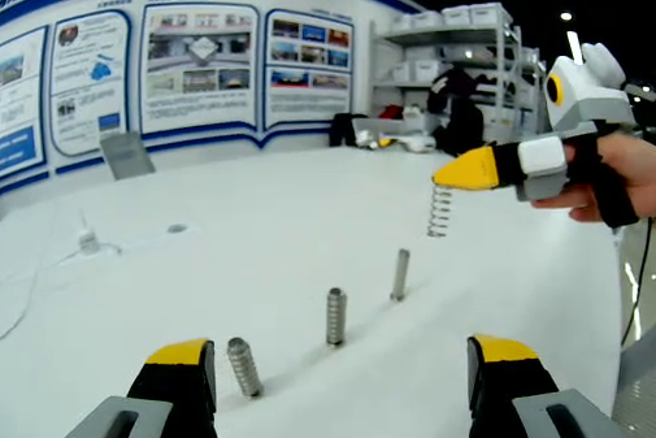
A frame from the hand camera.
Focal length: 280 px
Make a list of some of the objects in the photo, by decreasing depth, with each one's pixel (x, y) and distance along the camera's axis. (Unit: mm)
- white storage box: [404, 72]; 2580 mm
- metal shelving unit: [508, 70]; 2431 mm
- white storage box: [399, 24]; 2388 mm
- white storage box: [425, 70]; 2351 mm
- white storage box: [426, 20]; 2099 mm
- white storage box: [460, 16]; 1839 mm
- white storage box: [482, 16]; 1663 mm
- grey chair: [126, 156]; 1117 mm
- metal rod: [398, 291]; 275 mm

